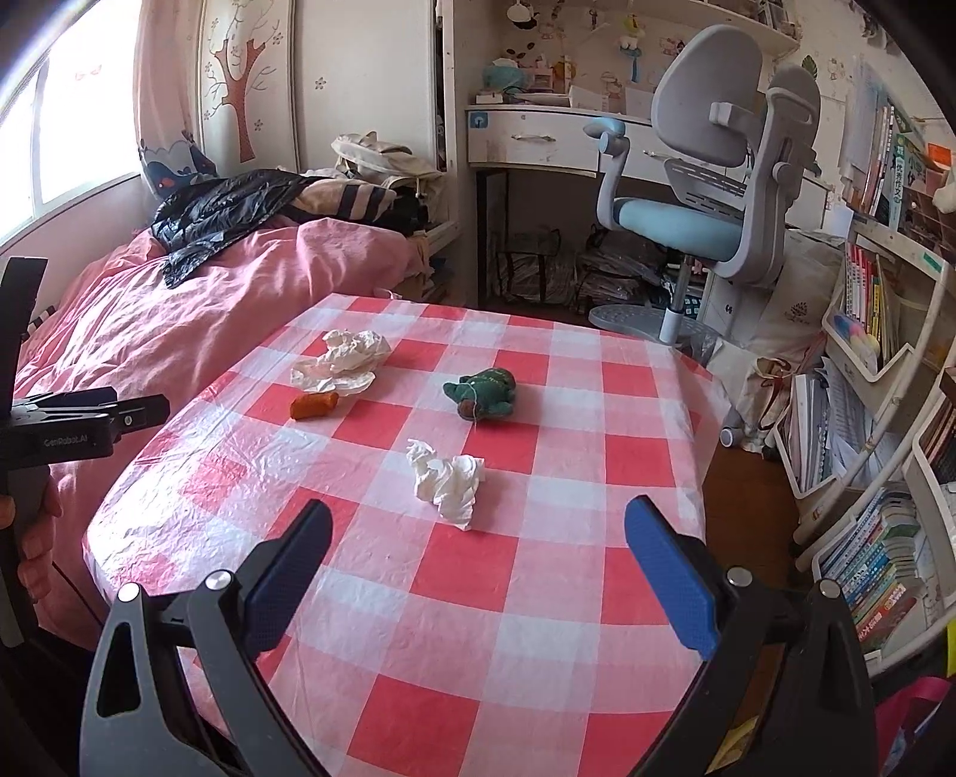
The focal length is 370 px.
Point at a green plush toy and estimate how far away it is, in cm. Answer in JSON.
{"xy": [484, 392], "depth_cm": 30.5}
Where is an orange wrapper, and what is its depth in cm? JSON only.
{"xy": [314, 405], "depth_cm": 31.3}
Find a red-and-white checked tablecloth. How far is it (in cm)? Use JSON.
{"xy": [538, 598], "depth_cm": 19.2}
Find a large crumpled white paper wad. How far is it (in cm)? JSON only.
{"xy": [344, 362], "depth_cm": 34.9}
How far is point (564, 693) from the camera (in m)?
0.144
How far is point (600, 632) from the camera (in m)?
0.170
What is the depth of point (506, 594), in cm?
19.5
